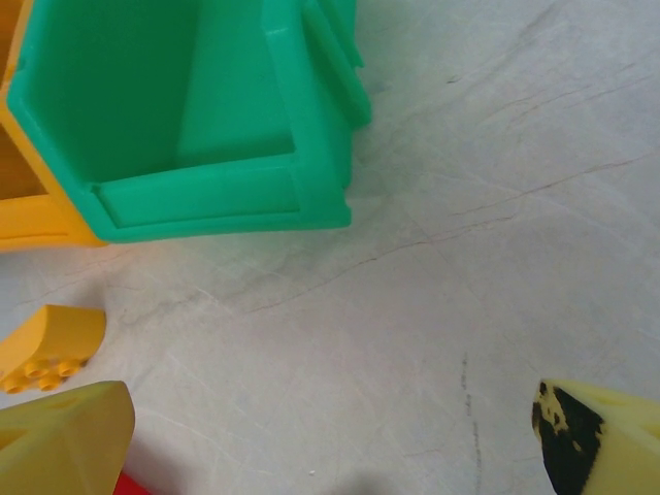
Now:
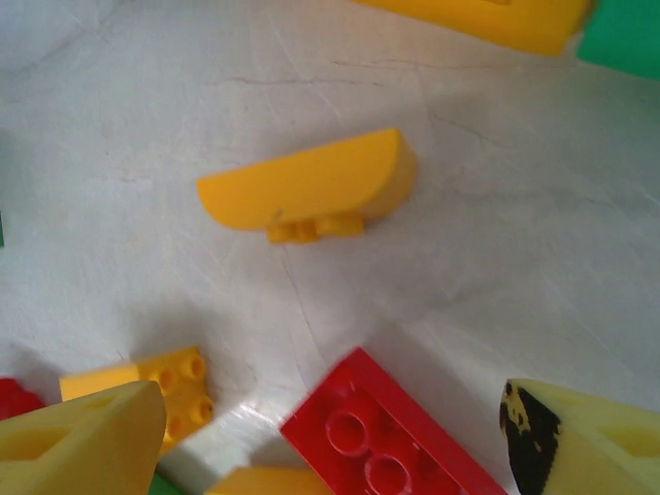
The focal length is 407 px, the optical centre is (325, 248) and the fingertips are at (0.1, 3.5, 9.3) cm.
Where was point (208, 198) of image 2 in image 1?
out of view
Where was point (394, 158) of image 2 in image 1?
[41, 323]
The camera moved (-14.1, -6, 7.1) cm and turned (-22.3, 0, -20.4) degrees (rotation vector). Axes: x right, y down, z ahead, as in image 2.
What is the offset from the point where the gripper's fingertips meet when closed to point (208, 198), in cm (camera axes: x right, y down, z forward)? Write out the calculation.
In image 1: out of view, so can't triangulate
Depth: about 12.3 cm
Right of the camera = (x - centre x) * depth / focal length = (208 - 325) * 12.3 / 407 = -3.5 cm
Down from the camera = (y - centre y) * depth / focal length = (198 - 248) * 12.3 / 407 = -1.5 cm
From the fingertips = (right, down, depth) - fingertips = (-3.5, -1.5, 12.3) - (0.1, 3.5, 9.3) = (-3.6, -5.0, 3.0) cm
Would closing now pinch that exact spot? no
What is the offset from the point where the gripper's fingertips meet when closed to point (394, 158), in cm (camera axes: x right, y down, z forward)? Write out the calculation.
In image 1: (41, 323)
Lens distortion: small
Corrected for the turn = (41, 323) rotated by (22.3, 0, 20.4) degrees = (46, 55)
Shift in x = 46 - 394 = -348 px
Pixels from centre = 46 - 325 = -279 px
Depth = (focal length * move right - pixels from centre * move ahead) / shift = (407 * (-14.1) - (-279) * 7.1) / (-348) = (-5738.7 - (-1980.9)) / (-348) = -3757.8 / (-348) = 10.8 cm
Right of the camera = (x - centre x) * depth / focal length = (394 - 325) * 10.8 / 407 = 1.8 cm
Down from the camera = (y - centre y) * depth / focal length = (158 - 248) * 10.8 / 407 = -2.4 cm
From the fingertips = (right, down, depth) - fingertips = (1.8, -2.4, 10.8) - (0.1, 3.5, 9.3) = (1.7, -5.9, 1.5) cm
Would closing now pinch that exact spot? no
